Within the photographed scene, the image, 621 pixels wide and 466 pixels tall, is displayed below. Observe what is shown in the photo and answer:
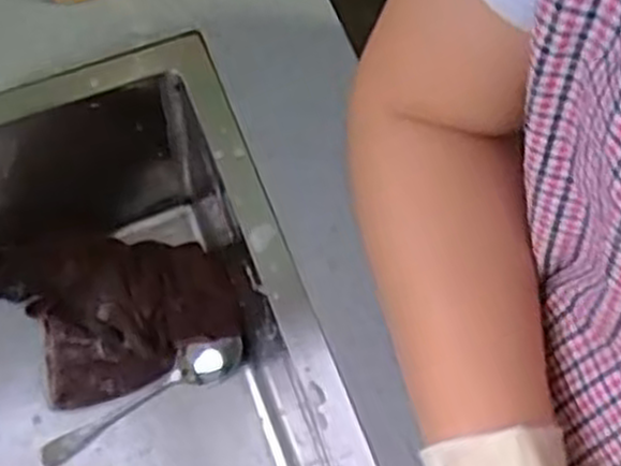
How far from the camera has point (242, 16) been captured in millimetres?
587

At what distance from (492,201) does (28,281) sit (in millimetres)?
474

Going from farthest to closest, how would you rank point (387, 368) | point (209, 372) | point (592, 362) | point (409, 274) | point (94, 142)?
point (209, 372) > point (94, 142) > point (387, 368) > point (409, 274) > point (592, 362)

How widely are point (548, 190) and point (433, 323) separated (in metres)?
0.087

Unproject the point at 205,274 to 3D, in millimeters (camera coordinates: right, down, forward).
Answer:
(-88, 35, 709)

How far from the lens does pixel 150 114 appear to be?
0.619 metres

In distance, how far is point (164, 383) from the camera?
2.321 feet

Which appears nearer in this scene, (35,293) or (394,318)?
(394,318)

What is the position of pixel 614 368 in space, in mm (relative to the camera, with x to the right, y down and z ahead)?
(119, 53, 339)

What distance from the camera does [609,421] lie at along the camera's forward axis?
34.1 cm

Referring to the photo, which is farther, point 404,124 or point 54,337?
point 54,337

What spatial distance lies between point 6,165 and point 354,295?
27.5 cm

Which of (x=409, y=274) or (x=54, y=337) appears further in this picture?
(x=54, y=337)

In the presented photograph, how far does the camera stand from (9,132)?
57.2cm

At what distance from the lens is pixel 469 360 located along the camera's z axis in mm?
378

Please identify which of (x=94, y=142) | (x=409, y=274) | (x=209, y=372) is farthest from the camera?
(x=209, y=372)

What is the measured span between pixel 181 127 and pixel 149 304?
15.4 cm

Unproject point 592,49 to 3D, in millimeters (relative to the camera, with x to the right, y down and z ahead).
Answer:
(90, -58, 270)

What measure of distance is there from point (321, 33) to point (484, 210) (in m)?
0.274

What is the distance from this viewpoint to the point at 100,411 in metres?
0.702

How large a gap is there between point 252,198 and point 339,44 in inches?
5.15

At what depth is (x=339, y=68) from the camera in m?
0.592

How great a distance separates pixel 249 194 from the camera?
0.549 metres
